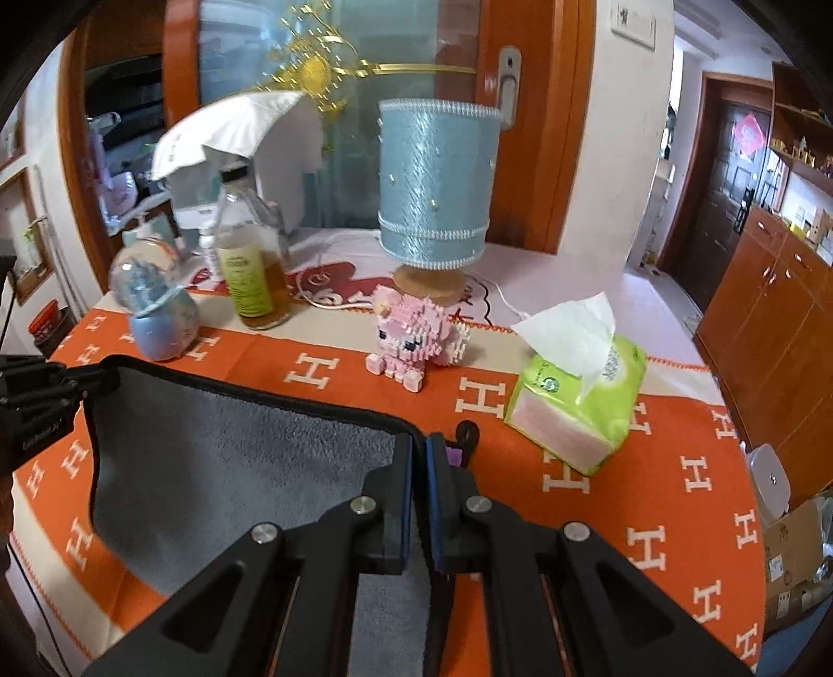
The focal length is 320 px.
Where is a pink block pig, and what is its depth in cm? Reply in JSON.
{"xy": [417, 335], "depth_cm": 27.6}
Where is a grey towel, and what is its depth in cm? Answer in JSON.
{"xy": [195, 466], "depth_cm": 21.6}
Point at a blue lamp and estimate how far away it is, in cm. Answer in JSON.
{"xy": [438, 156], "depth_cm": 26.5}
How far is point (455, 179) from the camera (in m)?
0.281
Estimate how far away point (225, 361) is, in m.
0.322
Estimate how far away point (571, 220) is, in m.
0.505
